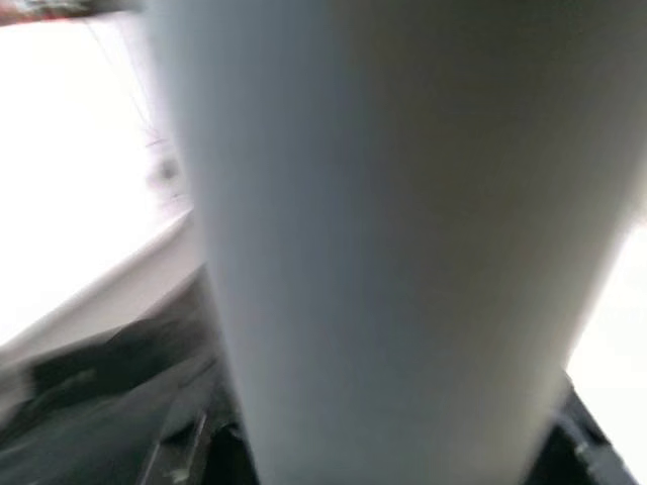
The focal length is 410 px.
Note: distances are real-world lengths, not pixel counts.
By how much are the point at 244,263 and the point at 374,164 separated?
0.91 inches

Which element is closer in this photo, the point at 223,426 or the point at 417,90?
the point at 417,90

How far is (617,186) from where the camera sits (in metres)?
0.048

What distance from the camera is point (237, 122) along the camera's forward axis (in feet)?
0.155

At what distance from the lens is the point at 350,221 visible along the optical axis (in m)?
0.048

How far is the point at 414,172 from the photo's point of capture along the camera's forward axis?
4.5 centimetres

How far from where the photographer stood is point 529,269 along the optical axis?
1.96 inches

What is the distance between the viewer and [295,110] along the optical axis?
0.150ft

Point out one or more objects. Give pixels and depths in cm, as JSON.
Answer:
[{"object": "leg", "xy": [404, 244], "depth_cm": 4.7}]

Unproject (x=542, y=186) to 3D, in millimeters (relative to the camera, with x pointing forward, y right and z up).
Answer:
(46, 24, 6)

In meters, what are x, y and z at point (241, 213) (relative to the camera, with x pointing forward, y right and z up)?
(0.053, -0.011, 0.003)

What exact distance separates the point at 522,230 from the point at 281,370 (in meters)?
0.039

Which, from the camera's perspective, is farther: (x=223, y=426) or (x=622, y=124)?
(x=223, y=426)

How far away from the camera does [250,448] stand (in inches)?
2.63

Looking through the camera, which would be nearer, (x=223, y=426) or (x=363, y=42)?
(x=363, y=42)

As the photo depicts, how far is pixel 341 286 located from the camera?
51mm

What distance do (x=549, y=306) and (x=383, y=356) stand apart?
0.075ft
